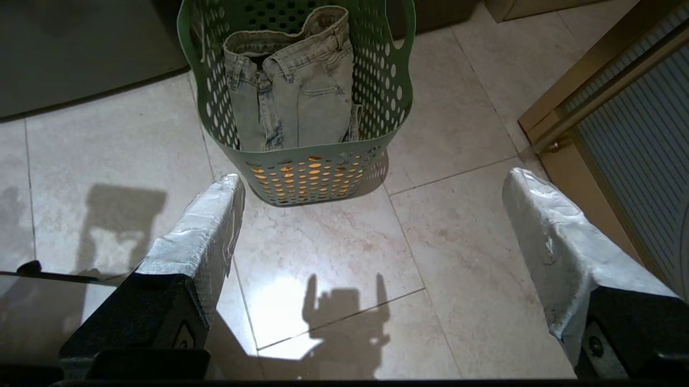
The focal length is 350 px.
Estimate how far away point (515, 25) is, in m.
0.964
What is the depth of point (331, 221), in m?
0.729
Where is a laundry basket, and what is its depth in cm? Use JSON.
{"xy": [312, 173], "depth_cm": 53.4}
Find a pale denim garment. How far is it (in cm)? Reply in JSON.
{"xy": [290, 94], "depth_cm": 63.2}
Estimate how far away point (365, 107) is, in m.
0.694
